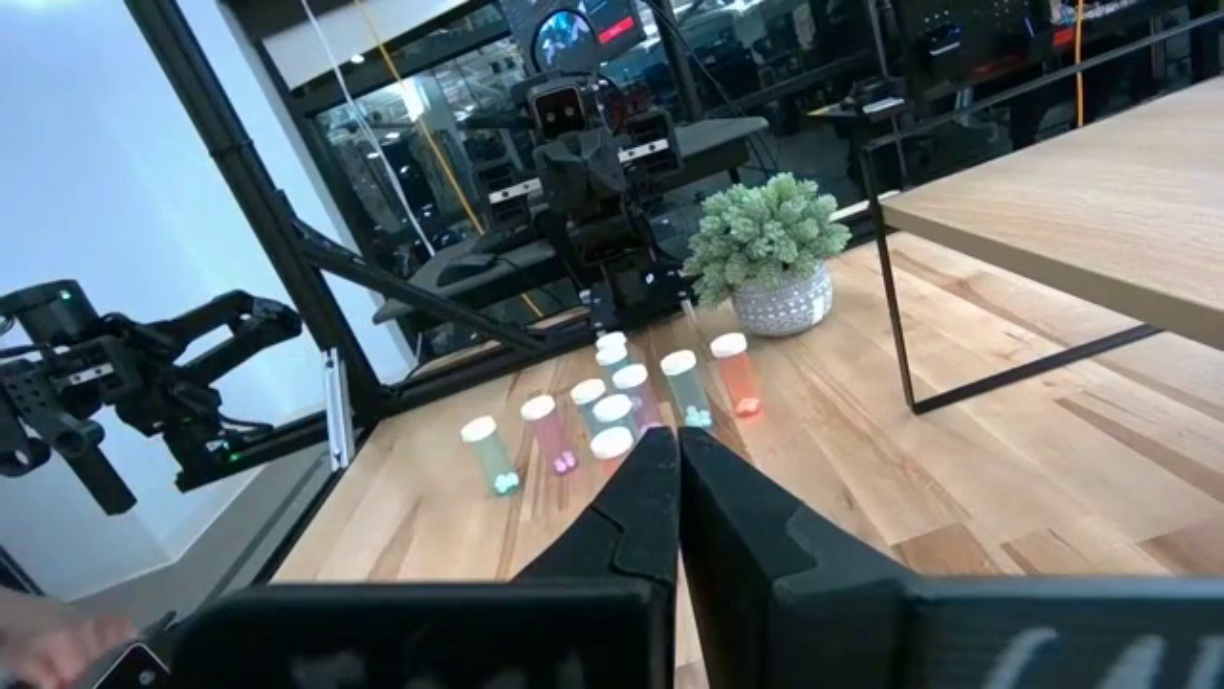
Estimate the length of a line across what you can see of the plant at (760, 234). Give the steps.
Actual span ~ 14.0 cm
Endpoints: (687, 260), (837, 207)
Span in pixels = sqrt((837 - 687)**2 + (260 - 207)**2) = 159 px
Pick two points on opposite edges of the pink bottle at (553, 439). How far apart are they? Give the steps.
Actual span ~ 6.6 cm
Endpoints: (533, 398), (569, 470)
Span in pixels = sqrt((569 - 533)**2 + (470 - 398)**2) = 80 px
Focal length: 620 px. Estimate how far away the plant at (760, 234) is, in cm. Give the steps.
Distance = focal length * actual span / span in pixels = 620 * 14.0 / 159 = 54.6 cm
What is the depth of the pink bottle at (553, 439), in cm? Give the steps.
Distance = focal length * actual span / span in pixels = 620 * 6.6 / 80 = 51.1 cm
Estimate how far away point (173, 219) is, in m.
2.144
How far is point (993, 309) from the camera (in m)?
0.496
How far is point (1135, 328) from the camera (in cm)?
40.8
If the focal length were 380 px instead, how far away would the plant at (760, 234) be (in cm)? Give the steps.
Distance = focal length * actual span / span in pixels = 380 * 14.0 / 159 = 33.5 cm
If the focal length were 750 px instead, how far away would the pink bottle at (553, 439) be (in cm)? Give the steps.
Distance = focal length * actual span / span in pixels = 750 * 6.6 / 80 = 61.9 cm
